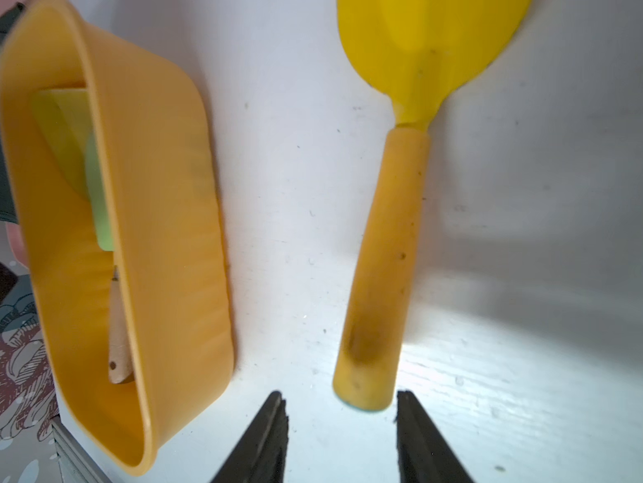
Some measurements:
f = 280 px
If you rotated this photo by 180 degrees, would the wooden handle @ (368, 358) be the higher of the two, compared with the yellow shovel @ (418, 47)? yes
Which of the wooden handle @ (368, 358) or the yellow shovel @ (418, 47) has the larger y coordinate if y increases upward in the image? the yellow shovel
